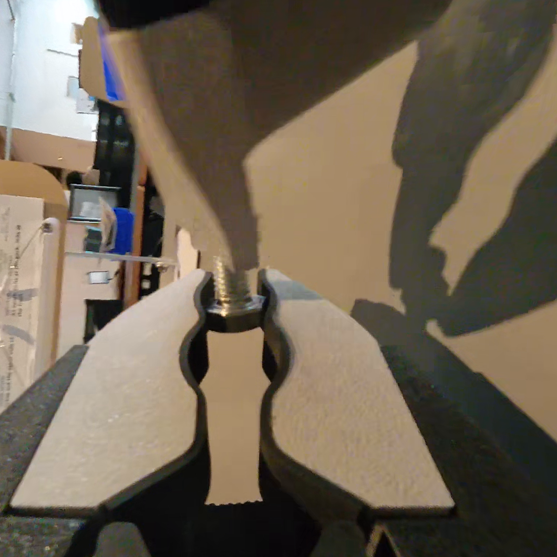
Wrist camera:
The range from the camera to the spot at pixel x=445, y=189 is 12.3 centimeters.
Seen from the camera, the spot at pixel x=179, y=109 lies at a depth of 6.5 centimeters.
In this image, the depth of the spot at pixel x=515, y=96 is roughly 10.7 centimeters.
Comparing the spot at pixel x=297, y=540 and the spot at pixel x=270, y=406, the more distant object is the spot at pixel x=297, y=540.
